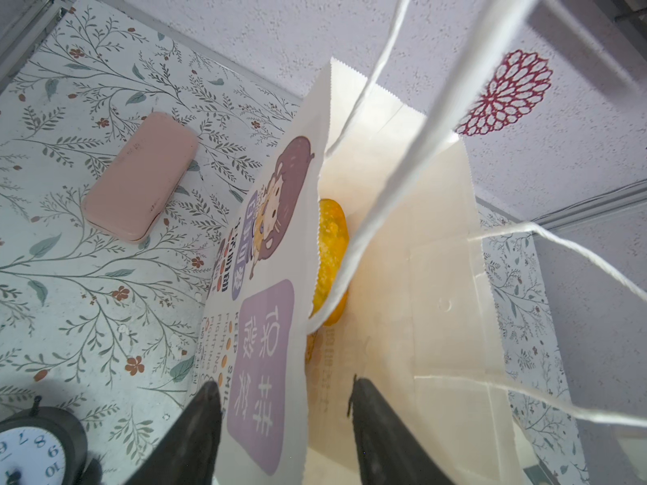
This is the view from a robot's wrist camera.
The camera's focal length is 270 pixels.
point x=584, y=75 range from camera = 20.0 inches
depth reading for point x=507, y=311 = 25.9 inches
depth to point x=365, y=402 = 3.3 inches
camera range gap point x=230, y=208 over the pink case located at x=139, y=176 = 3.2 inches
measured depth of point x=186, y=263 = 13.0 inches
